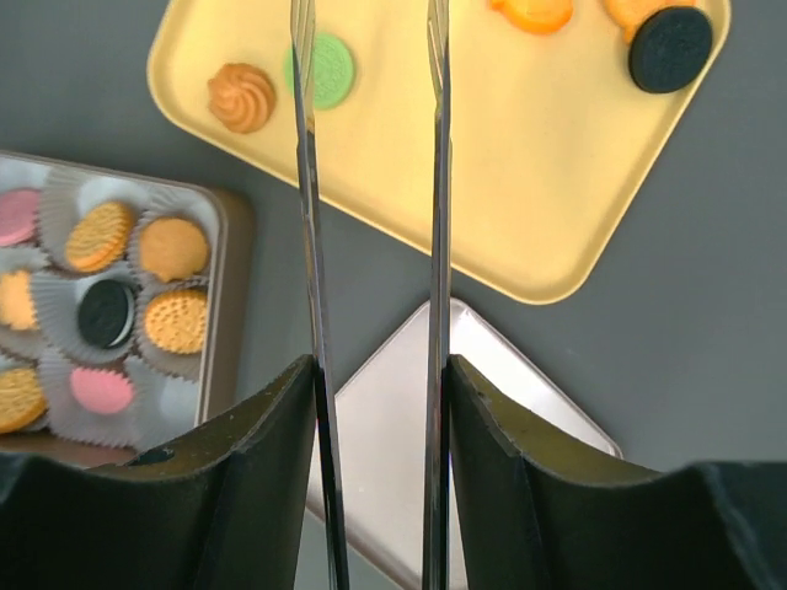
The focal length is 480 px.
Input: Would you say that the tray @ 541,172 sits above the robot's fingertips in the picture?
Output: Yes.
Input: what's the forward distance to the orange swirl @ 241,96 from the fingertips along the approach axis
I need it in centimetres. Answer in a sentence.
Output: In the gripper's forward direction, the gap from the tips to the orange swirl @ 241,96 measures 20.5cm.
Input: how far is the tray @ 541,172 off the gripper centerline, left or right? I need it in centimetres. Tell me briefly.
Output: Measured left/right from the fingertips, the tray @ 541,172 sits 10.0cm right.
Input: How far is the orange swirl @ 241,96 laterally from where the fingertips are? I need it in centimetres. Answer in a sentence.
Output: The left/right gap between the gripper fingers and the orange swirl @ 241,96 measures 8.9cm left.
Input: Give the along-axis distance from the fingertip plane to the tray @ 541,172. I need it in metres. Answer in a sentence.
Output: Measured along the approach axis, the fingertips are short of the tray @ 541,172 by 0.180m.
